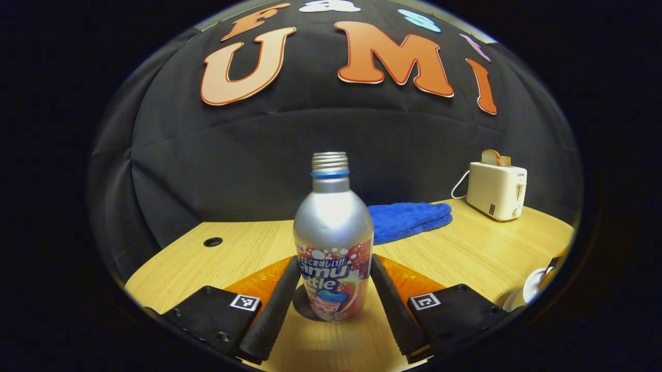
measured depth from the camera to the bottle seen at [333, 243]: 91 mm.
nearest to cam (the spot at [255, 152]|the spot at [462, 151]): The spot at [255, 152].
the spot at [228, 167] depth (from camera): 361 mm.
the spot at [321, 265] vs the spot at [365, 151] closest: The spot at [321, 265].
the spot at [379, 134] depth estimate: 363 mm.
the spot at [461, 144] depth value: 400 mm.
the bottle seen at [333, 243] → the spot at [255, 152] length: 346 mm.
